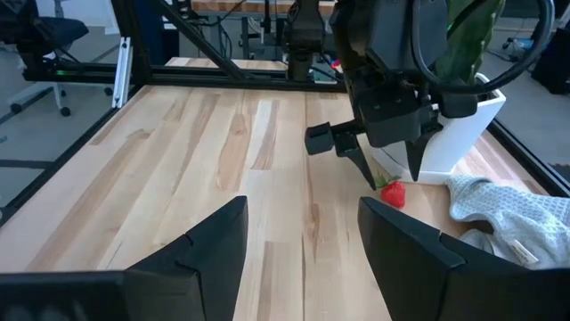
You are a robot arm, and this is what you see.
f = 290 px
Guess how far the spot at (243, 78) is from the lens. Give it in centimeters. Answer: Its depth is about 65.5 cm.
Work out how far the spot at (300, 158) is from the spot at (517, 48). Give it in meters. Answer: My estimate is 4.515 m.
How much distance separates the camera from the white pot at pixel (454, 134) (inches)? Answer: I'd say 13.8 in.
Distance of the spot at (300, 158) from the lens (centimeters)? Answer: Estimated at 46.6 cm.
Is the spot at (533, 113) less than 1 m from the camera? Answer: No.
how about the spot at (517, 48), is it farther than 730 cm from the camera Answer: No.
